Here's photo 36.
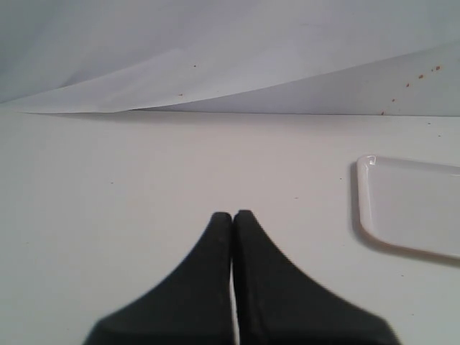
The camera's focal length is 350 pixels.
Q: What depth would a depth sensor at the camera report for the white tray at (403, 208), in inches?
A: Around 17.0 inches.
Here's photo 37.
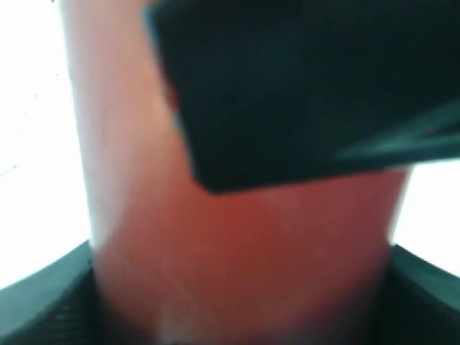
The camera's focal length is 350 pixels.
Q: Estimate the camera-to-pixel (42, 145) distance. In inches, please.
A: Around 21.3 inches.
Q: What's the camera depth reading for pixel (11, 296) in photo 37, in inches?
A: Around 2.8 inches.
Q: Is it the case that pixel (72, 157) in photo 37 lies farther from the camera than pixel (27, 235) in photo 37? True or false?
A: True.
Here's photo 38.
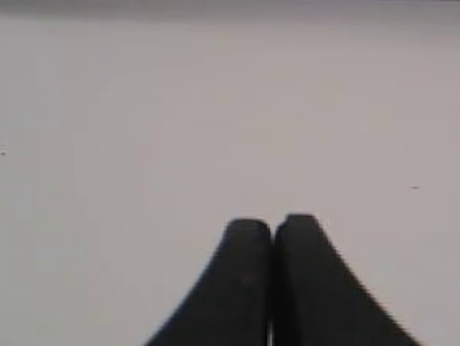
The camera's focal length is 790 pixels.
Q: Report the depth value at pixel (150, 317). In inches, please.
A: Around 14.8 inches.
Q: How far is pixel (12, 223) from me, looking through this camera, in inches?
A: Around 17.2 inches.
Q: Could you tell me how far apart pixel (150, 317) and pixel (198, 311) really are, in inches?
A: Around 11.4 inches.
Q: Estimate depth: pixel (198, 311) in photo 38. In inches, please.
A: Around 3.7 inches.
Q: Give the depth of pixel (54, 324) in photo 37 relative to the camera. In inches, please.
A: Around 2.7 inches.
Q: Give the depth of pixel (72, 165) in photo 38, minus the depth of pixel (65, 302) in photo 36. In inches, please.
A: 6.2 inches.
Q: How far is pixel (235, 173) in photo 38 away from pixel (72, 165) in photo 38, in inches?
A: Around 3.8 inches.
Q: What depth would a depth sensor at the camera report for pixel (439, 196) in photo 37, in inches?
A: Around 16.2 inches.
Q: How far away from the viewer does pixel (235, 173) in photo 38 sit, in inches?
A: Around 18.4 inches.
